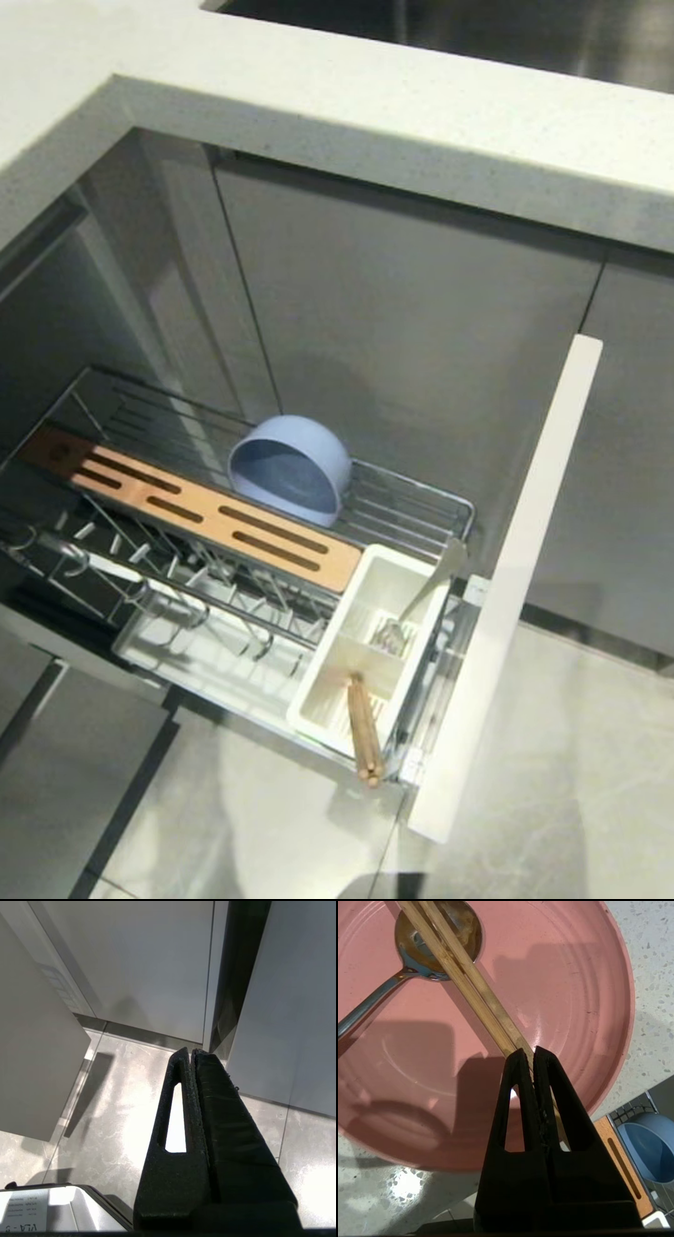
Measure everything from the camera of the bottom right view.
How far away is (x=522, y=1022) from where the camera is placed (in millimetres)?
213

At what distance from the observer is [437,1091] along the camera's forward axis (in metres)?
0.20

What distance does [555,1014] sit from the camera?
21.4 cm

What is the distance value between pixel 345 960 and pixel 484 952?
0.299 feet

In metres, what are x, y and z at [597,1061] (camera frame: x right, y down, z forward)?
(0.060, -0.005, 0.197)

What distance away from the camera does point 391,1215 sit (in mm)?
195

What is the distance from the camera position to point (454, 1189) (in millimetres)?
201

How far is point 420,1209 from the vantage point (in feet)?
0.65

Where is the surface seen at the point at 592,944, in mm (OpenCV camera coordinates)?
(58, -84, 205)

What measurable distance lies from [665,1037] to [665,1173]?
344mm

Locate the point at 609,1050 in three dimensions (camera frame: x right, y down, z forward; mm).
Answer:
(66, -12, 194)

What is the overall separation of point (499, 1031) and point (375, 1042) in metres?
0.08

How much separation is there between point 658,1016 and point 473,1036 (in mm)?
144

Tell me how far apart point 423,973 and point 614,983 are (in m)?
0.13

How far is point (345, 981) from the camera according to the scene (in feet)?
0.65

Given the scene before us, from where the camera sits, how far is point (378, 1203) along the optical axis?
19.4 cm

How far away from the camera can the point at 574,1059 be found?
8.05 inches

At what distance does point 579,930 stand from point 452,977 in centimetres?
9.4
